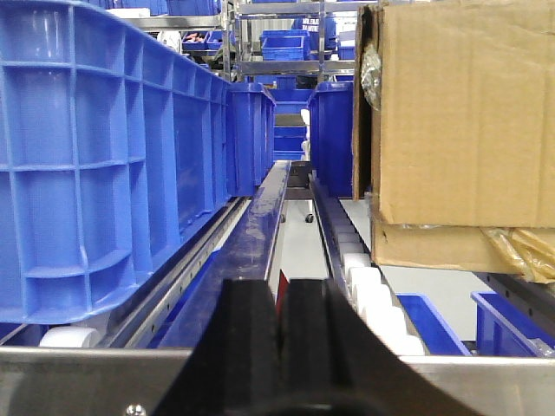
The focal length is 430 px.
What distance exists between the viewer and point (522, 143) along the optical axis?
29.8 centimetres

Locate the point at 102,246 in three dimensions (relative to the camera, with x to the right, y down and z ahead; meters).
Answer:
(-0.097, 0.029, 0.245)

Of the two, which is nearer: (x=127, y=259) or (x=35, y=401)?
(x=35, y=401)

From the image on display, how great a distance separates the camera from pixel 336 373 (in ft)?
0.247

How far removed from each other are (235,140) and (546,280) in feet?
1.416

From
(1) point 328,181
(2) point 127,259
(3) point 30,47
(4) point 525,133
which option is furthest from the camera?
(1) point 328,181

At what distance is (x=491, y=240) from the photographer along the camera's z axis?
314 mm

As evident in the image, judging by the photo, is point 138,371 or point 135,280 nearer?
point 138,371

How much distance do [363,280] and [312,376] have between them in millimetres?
243

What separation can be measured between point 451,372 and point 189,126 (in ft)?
1.005

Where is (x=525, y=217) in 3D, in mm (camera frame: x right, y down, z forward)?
(176, 16, 304)

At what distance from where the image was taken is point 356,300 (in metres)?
0.286

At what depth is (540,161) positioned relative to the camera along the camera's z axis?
297 mm

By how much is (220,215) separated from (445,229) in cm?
30.7

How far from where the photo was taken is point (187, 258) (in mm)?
397

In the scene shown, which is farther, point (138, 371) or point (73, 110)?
point (73, 110)

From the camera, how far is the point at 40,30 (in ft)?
0.666

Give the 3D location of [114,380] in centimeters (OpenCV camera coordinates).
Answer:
(-6.7, 7.8, 18.4)

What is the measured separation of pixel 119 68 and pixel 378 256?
0.225 metres

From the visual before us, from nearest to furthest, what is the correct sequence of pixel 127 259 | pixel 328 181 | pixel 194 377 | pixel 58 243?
pixel 194 377 < pixel 58 243 < pixel 127 259 < pixel 328 181

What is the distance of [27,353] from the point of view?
7.33 inches

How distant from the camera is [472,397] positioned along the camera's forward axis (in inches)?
7.37

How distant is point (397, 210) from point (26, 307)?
9.38 inches
